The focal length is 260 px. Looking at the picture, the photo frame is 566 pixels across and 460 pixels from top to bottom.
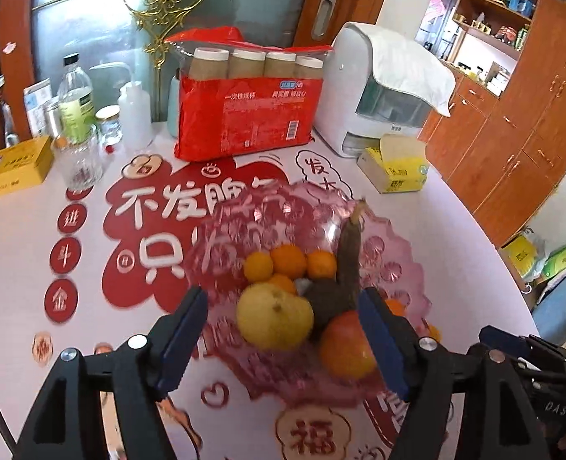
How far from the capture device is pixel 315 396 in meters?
0.182

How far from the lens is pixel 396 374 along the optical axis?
7.0 centimetres

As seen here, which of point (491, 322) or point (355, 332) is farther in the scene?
point (491, 322)

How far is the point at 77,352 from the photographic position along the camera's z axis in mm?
62

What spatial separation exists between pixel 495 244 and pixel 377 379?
73.97 inches

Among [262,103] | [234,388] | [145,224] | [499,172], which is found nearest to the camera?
[234,388]

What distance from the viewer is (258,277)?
0.280 m

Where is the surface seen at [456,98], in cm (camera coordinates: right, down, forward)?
(135.0, -100.6, 147.8)

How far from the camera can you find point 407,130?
51.1 cm

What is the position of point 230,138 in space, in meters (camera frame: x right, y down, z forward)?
(-0.091, -0.159, 0.420)

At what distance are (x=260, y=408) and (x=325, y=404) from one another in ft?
0.264

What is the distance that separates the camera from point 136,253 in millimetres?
295

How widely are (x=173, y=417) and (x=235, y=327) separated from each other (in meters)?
0.120

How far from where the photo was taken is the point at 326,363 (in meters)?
0.208

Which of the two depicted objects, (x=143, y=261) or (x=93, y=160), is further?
(x=93, y=160)

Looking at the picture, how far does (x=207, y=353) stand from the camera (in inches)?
9.65

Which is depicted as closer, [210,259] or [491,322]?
[210,259]

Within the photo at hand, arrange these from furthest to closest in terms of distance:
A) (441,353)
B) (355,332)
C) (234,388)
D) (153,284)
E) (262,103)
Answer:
(262,103) > (153,284) > (234,388) > (355,332) > (441,353)

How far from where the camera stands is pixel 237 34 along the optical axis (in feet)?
1.089

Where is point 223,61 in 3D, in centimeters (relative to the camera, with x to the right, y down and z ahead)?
(-8.9, -25.3, 32.2)

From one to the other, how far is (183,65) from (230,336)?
37.2 centimetres

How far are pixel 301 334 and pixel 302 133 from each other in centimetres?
42.5
